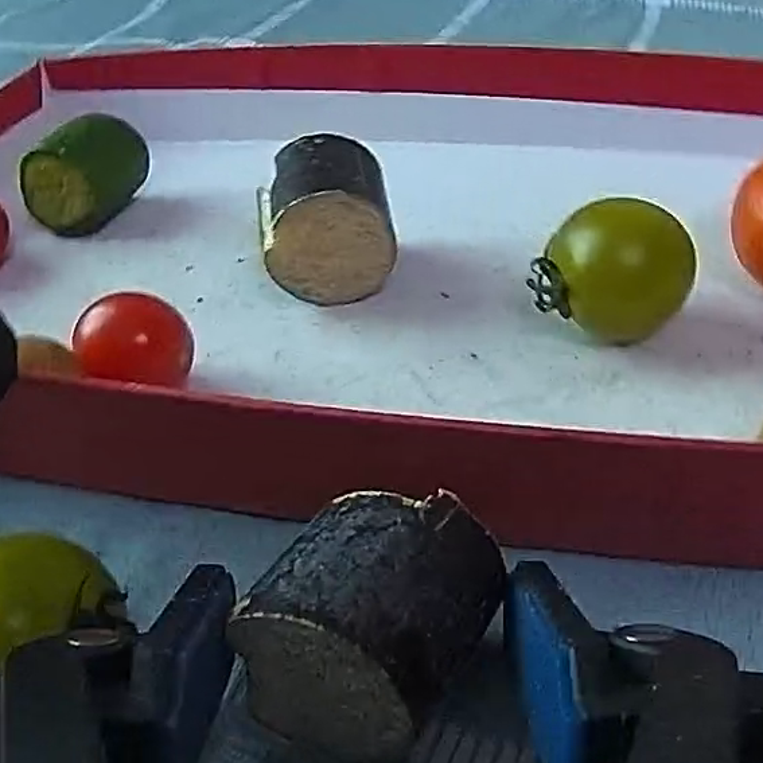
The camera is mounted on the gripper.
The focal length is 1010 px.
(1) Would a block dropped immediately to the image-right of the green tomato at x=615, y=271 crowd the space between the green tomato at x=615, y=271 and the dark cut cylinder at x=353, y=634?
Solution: No
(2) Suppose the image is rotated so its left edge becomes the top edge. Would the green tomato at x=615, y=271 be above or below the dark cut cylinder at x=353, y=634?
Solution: Below
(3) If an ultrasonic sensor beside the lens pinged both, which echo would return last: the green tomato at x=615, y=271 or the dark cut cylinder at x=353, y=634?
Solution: The green tomato
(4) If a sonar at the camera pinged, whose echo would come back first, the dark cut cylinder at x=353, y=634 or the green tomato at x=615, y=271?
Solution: The dark cut cylinder
